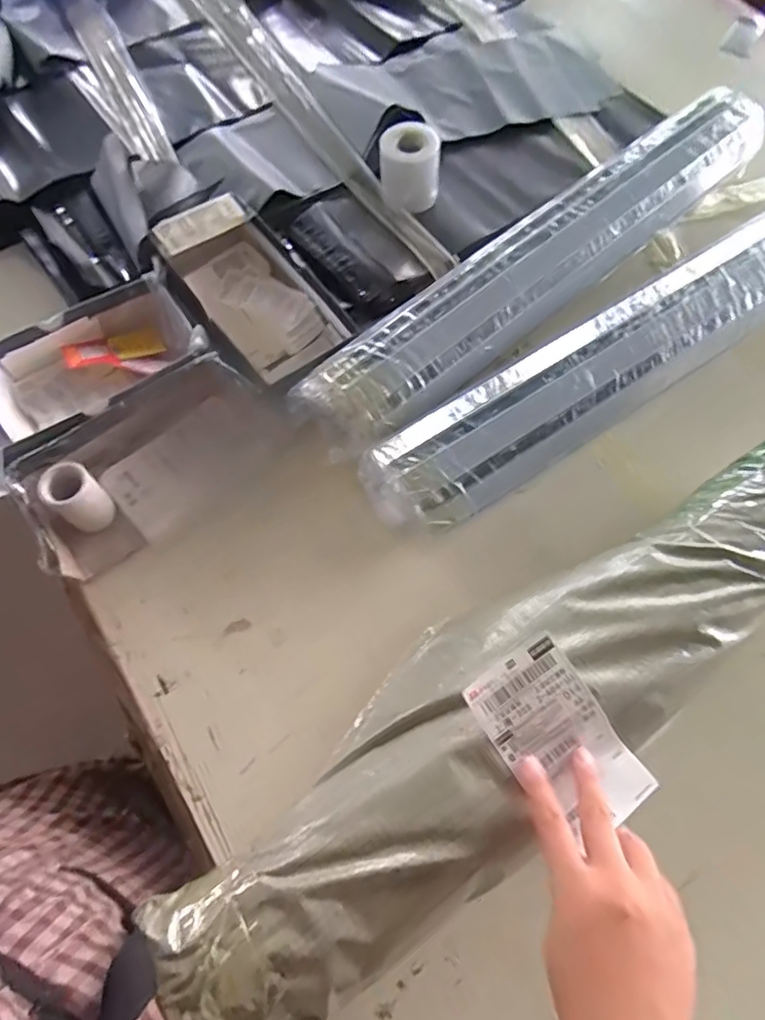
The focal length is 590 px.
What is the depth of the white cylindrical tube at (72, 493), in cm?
51.4
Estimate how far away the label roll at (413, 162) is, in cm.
66.1
